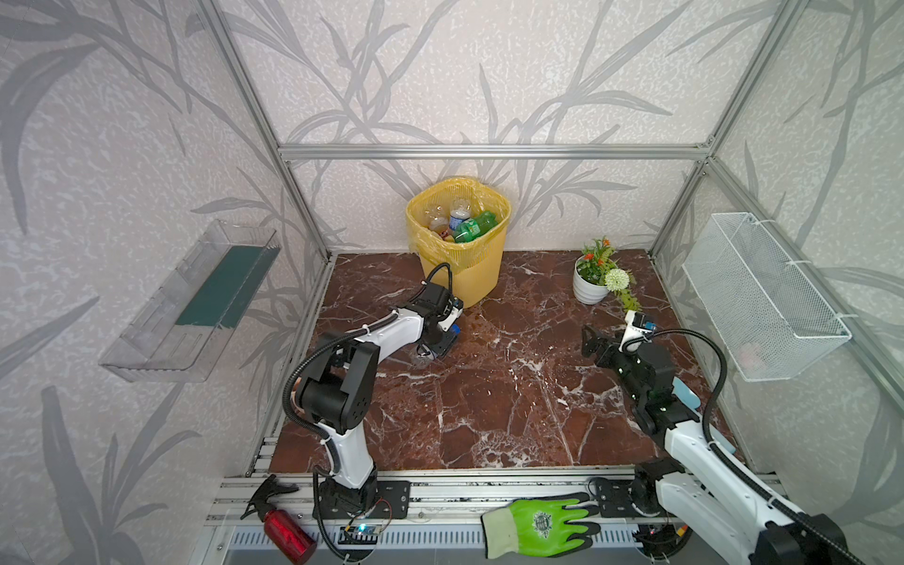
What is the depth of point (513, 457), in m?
0.81
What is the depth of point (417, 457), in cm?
81.0
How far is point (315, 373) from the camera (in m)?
0.50
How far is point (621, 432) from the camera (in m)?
0.84
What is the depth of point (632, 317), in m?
0.73
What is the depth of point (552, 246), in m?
1.27
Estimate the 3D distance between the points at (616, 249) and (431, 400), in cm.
82.4
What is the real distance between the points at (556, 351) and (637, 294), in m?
0.36
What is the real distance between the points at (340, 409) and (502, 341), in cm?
58.8
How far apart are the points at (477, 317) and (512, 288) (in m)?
0.16
